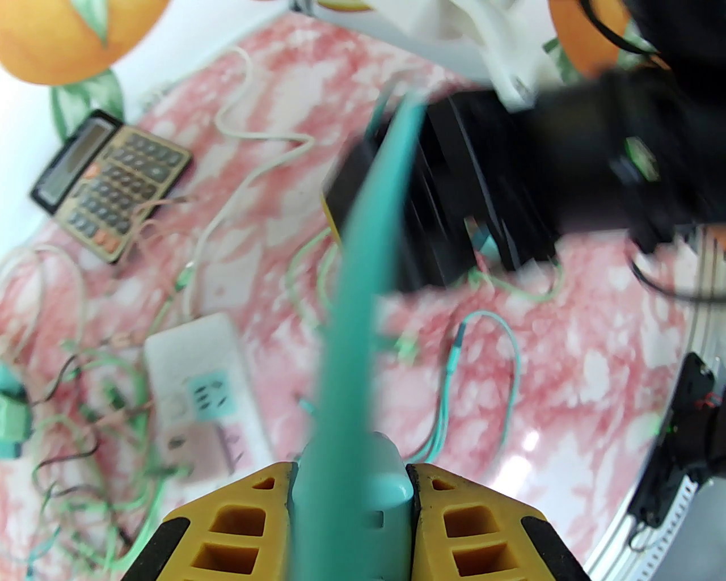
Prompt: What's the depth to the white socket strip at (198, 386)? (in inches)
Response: From the lens, the white socket strip at (198, 386) is about 10.4 inches away.

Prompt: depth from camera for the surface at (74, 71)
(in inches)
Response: From the lens, the surface at (74, 71) is about 11.3 inches away.

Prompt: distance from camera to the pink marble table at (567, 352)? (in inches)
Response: From where the picture was taken, the pink marble table at (567, 352) is about 11.9 inches away.

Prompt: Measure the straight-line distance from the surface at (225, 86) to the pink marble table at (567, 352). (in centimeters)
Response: The vector from the surface at (225, 86) to the pink marble table at (567, 352) has a length of 48.1 centimeters.

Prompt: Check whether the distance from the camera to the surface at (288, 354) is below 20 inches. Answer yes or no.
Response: yes

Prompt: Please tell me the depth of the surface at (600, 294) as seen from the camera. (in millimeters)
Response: Relative to the camera, the surface at (600, 294) sits at a depth of 319 millimeters.

